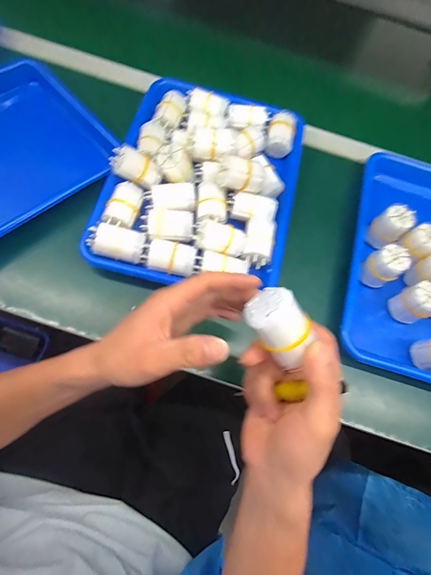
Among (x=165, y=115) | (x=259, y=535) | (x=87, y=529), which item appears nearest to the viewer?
(x=259, y=535)

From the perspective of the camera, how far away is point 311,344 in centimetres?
23.5

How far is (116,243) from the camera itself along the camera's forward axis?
37.1 cm

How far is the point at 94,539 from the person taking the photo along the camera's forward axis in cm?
36.5

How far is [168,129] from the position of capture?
45.2 cm

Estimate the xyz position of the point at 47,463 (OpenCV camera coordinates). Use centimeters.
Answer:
(-23.9, 25.0, 44.3)

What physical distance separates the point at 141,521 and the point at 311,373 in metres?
0.338

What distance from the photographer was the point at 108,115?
58.3 centimetres

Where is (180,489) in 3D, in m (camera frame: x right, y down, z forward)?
(-0.048, 0.277, 0.427)

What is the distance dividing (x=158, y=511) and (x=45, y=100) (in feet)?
2.112

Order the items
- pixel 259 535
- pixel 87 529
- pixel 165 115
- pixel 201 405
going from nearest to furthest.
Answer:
pixel 259 535 → pixel 87 529 → pixel 165 115 → pixel 201 405

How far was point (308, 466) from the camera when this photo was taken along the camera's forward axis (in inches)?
8.91

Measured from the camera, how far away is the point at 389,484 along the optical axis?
1.723 ft

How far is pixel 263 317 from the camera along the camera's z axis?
0.726 ft

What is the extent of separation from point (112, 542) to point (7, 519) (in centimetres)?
12.0

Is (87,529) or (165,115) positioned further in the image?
(165,115)

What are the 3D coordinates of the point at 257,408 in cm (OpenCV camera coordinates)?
(3.7, 10.8, 27.8)

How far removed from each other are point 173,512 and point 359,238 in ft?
1.447

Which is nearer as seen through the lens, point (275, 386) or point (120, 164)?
point (275, 386)

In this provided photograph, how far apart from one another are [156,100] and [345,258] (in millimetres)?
358

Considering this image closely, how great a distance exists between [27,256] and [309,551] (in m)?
0.769

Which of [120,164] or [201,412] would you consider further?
[201,412]

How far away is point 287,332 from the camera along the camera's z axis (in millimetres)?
224
